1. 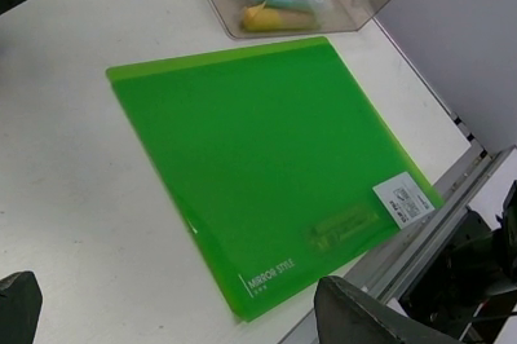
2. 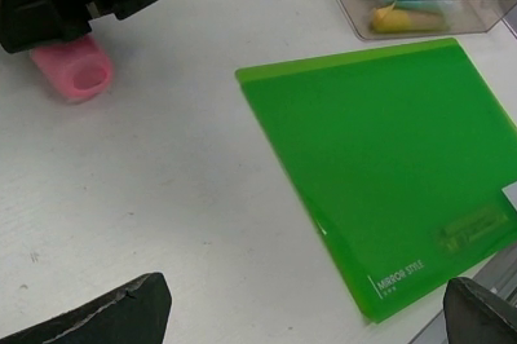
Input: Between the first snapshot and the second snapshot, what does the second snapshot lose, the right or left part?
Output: Right.
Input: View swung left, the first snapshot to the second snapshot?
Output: Yes.
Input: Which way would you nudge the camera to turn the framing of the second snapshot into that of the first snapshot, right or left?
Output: Right.
